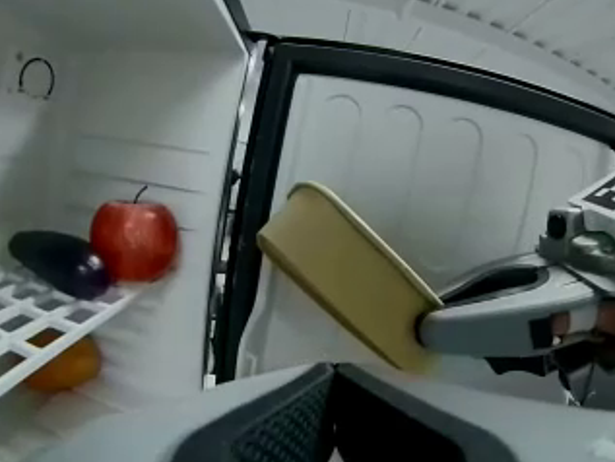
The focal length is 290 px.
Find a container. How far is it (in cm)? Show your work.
Location: (344, 276)
Opposite edges: (279, 209), (415, 327)
Size in the image = √((415 − 279)² + (327 − 209)²) = 180 px
Real size ≈ 11.1 cm
Depth = focal length × real size / size in the image = 290 × 11.1 / 180 = 17.9 cm
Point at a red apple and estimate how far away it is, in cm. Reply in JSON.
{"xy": [136, 239], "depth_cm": 21.4}
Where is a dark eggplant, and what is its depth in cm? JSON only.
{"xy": [64, 261], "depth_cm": 17.3}
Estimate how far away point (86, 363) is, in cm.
26.3
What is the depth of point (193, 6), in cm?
17.7
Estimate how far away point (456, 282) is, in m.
0.203
